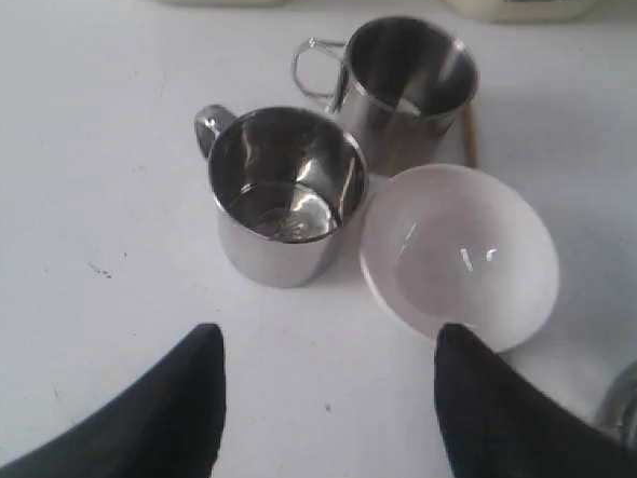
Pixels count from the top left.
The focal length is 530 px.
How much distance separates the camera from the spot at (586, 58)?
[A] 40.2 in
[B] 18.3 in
[B]
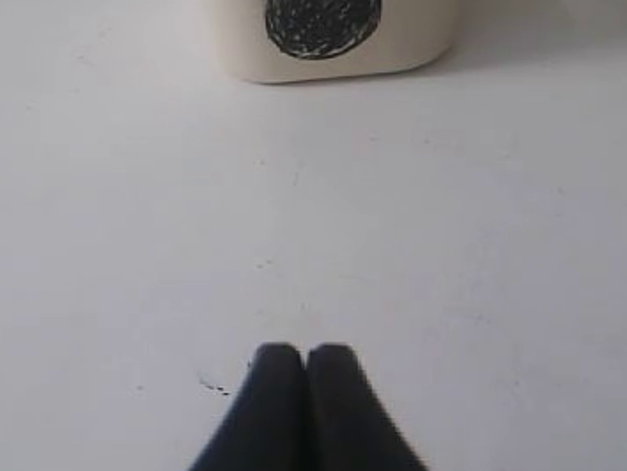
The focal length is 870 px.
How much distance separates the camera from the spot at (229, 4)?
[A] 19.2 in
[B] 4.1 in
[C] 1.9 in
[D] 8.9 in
[A]
